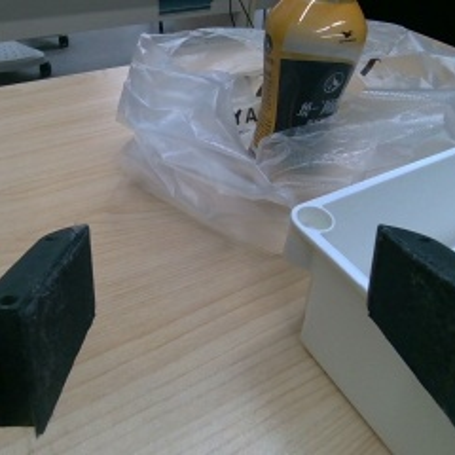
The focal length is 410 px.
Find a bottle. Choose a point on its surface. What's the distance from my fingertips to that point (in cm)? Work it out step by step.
Where the fingertips would meet: at (223, 255), depth: about 11.4 cm
Bottle: at (313, 42), depth: about 22.2 cm
Ahead = object depth - fingertip depth = 22.2 - 11.4 = 10.8 cm
Right of the fingertips: about 5.9 cm
Down from the fingertips: about -10.8 cm
Total distance = sqrt(ahead^2 + right^2 + down^2) = sqrt(10.8^2 + 5.9^2 + (-10.8)^2) = 16.4 cm
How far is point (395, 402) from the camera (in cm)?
17.0
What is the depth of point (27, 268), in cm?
7.9
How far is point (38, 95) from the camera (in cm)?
42.0
